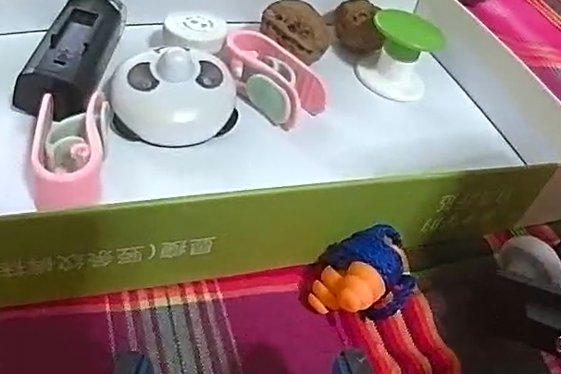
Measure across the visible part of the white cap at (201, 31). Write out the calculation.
True span ≈ 2.6 cm
Endpoints: (164, 25), (227, 36)
Span in the image = √((227 − 164)² + (36 − 25)²) = 64 px
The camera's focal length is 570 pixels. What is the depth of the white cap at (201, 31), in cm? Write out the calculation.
Distance = focal length × true span ÷ span in the image = 570 × 2.6 ÷ 64 = 23.2 cm
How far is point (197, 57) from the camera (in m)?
0.200
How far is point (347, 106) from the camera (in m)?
0.235
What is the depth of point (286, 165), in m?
0.202
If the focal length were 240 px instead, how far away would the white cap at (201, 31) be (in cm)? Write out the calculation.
Distance = focal length × true span ÷ span in the image = 240 × 2.6 ÷ 64 = 9.8 cm
